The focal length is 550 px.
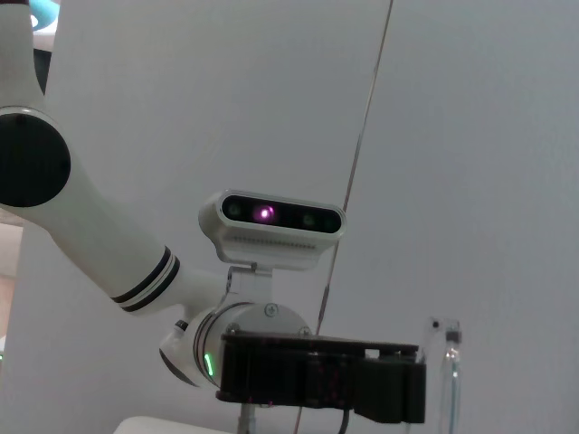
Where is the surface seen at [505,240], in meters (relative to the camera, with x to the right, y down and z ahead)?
(0.265, 0.027, 0.698)

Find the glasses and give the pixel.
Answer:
(450, 371)

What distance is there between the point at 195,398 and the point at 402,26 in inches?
21.01

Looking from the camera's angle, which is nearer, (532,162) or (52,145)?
(52,145)

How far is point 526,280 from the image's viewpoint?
702 mm

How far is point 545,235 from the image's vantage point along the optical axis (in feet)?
2.288

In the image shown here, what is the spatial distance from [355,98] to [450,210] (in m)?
0.186

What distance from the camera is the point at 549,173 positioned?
69.1 cm

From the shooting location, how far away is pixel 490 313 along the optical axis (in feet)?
2.313

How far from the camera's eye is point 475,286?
0.702 metres

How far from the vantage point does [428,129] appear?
0.685 metres

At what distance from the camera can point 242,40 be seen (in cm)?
67.1

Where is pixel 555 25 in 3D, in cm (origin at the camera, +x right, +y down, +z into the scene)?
(31.5, -23.5, 67.1)

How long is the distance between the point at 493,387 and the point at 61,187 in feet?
1.930

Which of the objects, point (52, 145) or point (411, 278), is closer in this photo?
point (52, 145)

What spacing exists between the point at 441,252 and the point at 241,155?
283 mm

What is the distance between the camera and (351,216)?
2.279ft
